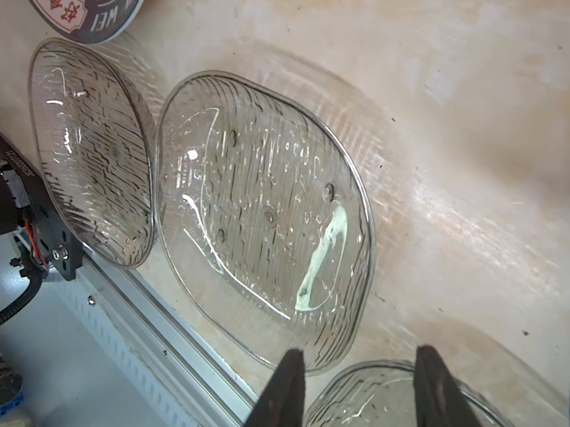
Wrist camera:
point (435, 282) vs point (73, 82) farther - point (73, 82)
range to point (498, 289) - 13.9 centimeters
depth reading for point (556, 2) - 9.4 centimeters
farthest of point (139, 356) and point (132, 39) - point (139, 356)
depth reading for point (209, 154) - 22.7 centimeters
